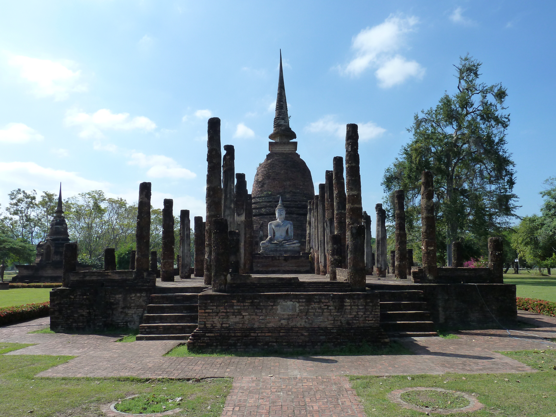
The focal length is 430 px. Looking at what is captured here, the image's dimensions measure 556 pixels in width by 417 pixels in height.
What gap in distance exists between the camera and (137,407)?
5511mm

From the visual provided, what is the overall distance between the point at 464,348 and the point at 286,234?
620 inches

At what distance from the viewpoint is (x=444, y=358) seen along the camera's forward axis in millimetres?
7907

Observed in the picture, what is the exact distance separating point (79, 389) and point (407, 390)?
4725mm

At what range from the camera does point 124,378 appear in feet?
22.3

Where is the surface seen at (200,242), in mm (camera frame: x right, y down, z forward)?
(-3556, 1552, 19681)

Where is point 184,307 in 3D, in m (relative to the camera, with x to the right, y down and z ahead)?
(-2.39, 2.54, 10.95)

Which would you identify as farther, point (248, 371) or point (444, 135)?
point (444, 135)

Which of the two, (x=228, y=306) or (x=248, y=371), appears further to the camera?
(x=228, y=306)

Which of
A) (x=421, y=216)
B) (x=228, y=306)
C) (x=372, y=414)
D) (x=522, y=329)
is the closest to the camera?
(x=372, y=414)

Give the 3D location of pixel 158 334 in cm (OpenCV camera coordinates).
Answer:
(-287, 303, 1034)

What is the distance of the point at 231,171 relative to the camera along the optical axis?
1517 centimetres

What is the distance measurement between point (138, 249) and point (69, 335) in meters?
3.12

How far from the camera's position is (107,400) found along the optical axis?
19.1ft

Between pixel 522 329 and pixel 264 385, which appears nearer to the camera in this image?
pixel 264 385

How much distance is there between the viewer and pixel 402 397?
5685mm

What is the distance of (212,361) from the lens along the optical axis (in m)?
7.97

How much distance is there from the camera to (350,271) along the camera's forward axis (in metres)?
10.2

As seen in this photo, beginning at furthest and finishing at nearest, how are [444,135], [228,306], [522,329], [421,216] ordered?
[444,135]
[421,216]
[522,329]
[228,306]

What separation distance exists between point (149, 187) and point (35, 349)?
233 inches

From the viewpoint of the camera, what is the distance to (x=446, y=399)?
560 cm

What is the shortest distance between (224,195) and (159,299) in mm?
4843

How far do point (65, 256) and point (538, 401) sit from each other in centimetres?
1314
